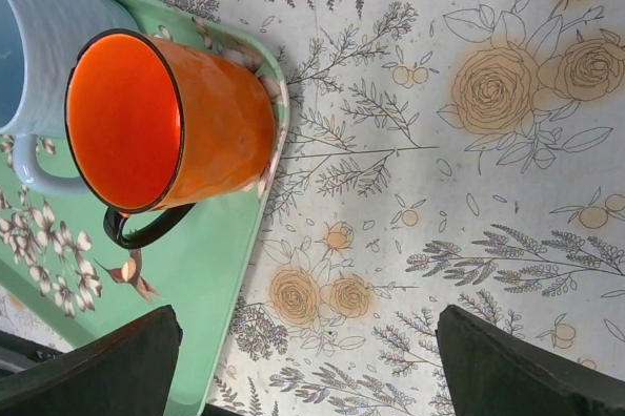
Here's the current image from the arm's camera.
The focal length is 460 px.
When the glossy orange mug located at (207, 109) and the green tray are compared by camera distance, the farther is the green tray.
In reality, the glossy orange mug located at (207, 109) is 108 mm wide.
The range from the camera to the pale blue mug located at (21, 26) is 246 mm.
